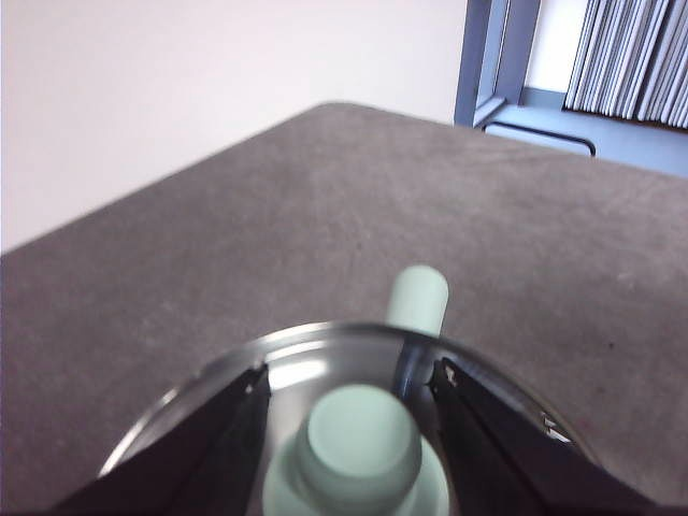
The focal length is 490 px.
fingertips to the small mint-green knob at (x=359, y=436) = 0.6 in
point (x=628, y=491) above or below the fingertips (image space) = below
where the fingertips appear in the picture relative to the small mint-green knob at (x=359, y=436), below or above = above
